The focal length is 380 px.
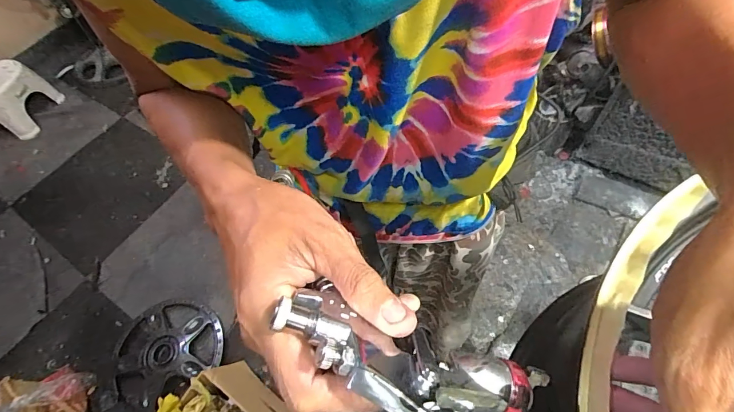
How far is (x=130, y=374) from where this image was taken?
1.179 m

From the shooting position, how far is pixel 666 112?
23.3 cm

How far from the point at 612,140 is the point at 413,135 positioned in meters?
1.286

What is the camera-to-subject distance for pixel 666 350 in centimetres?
14.1

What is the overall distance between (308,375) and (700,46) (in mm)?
260

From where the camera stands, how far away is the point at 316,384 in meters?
0.163

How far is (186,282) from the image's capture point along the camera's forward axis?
135.8 cm

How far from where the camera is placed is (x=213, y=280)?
137.7cm

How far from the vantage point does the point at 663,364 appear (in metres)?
0.142

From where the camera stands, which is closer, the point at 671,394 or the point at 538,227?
the point at 671,394

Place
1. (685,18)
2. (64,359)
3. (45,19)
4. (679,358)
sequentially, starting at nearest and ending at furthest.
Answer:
1. (679,358)
2. (685,18)
3. (64,359)
4. (45,19)

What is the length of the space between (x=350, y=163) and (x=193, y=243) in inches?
50.32

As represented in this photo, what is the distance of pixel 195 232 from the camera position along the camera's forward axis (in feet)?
4.915

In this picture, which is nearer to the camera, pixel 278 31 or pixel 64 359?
pixel 278 31

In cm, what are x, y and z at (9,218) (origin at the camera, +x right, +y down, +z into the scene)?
(-146.1, 5.1, 152.0)

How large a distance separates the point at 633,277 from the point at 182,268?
146.3 centimetres

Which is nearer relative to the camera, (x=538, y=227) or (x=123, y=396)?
(x=123, y=396)

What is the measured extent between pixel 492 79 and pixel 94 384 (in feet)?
4.866

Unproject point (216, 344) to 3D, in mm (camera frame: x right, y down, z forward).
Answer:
(-482, 444, 1205)

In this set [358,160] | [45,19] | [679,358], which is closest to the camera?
[679,358]

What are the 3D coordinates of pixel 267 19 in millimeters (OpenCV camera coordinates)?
(-50, -93, 188)

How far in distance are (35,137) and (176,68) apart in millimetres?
1859

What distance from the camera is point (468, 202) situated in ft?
1.736
